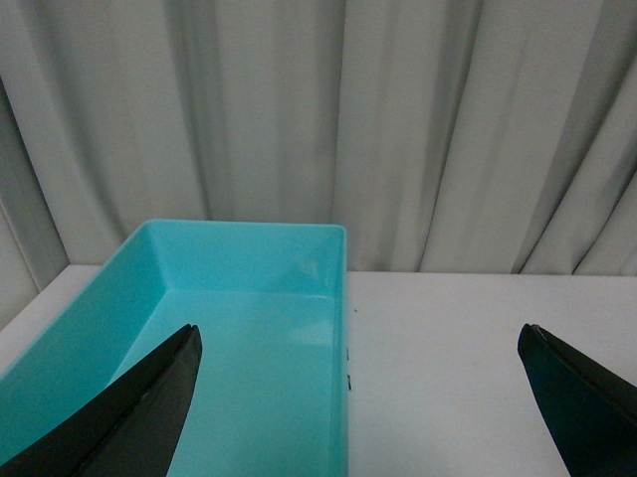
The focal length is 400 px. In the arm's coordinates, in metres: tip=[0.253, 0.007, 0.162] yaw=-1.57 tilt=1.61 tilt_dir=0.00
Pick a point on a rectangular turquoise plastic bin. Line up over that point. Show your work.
Rectangular turquoise plastic bin: at (260, 287)
Going straight down, the gripper lands: below the picture
Gap right in the picture ~ -0.076 m
Gap up in the picture ~ 0.348 m
Picture right, in the arm's axes = (cos(yaw), sin(yaw)) = (cos(-1.57), sin(-1.57)) = (0.001, -1.000)
Picture up, in the arm's axes = (-sin(yaw), cos(yaw)) = (1.000, 0.001)
Move = gap right * picture right + gap up * picture up = -0.076 * (0.001, -1.000) + 0.348 * (1.000, 0.001) = (0.348, 0.076) m
Target = tip + move = (0.253, 0.007) + (0.348, 0.076) = (0.601, 0.083) m
Length of the move = sqrt(0.348**2 + 0.076**2) = 0.356 m
Already lined up (within 0.02 m)? 0.356 >= 0.02, so no
